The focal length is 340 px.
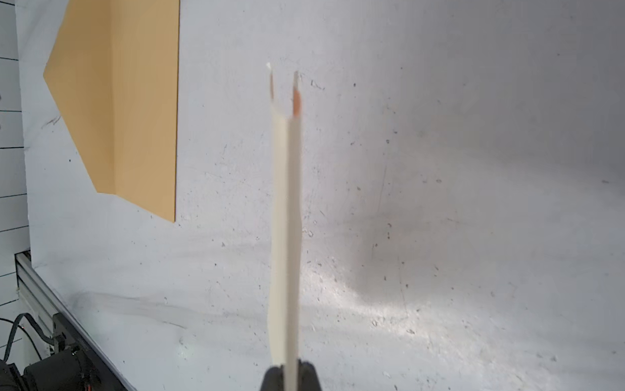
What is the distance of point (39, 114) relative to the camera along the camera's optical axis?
45.7 centimetres

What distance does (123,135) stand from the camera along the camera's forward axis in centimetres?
33.0

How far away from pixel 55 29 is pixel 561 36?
51.2cm

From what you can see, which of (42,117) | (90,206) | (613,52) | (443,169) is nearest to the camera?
(613,52)

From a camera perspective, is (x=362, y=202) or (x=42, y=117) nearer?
(x=362, y=202)

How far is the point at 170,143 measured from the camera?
28.7cm

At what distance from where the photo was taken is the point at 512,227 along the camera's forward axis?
6.18 inches

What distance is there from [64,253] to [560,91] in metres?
0.552

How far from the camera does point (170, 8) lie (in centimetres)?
26.9

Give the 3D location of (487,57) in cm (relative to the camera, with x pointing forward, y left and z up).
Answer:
(15.4, -7.6, 5.6)

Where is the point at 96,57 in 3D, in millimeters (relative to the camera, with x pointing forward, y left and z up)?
(329, 220, 130)

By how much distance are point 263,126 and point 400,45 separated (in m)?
0.100

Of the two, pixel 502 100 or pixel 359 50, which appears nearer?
pixel 502 100

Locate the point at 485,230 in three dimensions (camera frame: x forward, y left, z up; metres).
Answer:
(0.163, -0.079, -0.015)

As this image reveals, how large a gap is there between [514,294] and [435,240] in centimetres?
3.9

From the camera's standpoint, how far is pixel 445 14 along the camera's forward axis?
0.528 feet

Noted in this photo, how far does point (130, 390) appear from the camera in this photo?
379mm

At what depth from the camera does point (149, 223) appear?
322mm

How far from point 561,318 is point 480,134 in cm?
8.0

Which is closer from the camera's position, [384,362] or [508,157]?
[508,157]

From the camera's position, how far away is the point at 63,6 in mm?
383

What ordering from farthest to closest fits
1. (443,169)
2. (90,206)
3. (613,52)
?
(90,206) → (443,169) → (613,52)

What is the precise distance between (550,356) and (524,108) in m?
0.100
